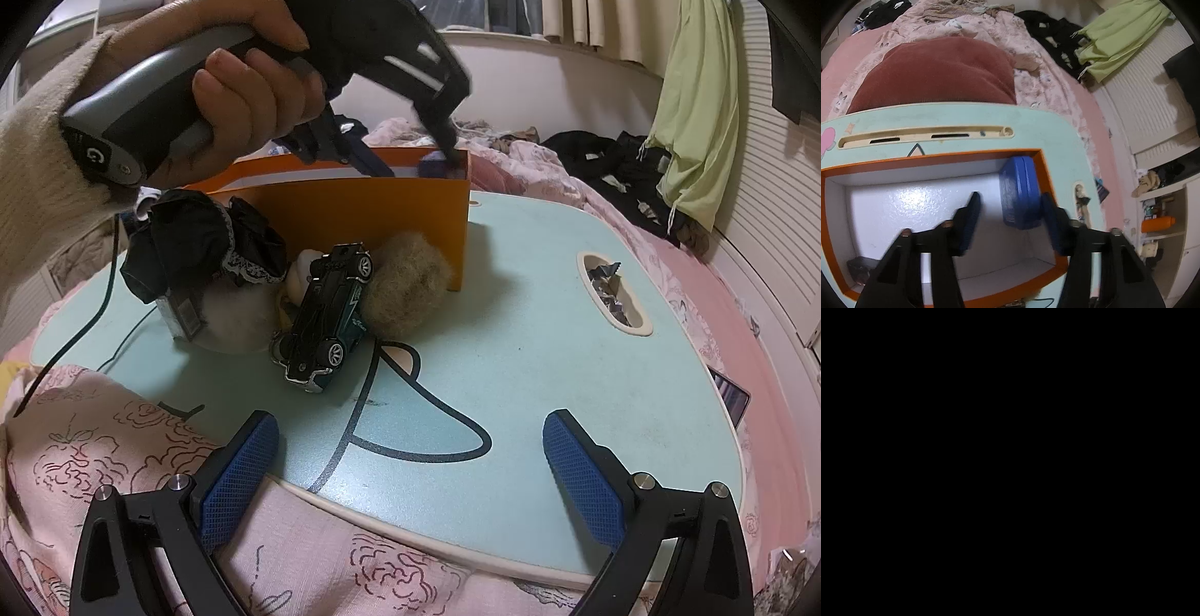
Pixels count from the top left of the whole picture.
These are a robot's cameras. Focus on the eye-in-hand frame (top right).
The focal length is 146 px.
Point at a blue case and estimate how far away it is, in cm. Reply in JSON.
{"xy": [1019, 191], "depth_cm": 11.2}
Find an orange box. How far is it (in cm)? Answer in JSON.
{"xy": [928, 159], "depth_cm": 9.6}
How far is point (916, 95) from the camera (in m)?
0.157
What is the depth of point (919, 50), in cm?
15.8
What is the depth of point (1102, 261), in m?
0.053
